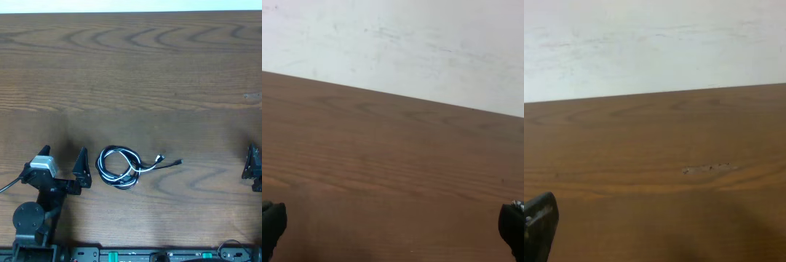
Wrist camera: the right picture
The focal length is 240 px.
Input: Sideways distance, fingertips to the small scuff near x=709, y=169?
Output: 55 millimetres right.
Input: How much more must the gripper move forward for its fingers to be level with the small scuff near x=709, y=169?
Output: 223 millimetres.
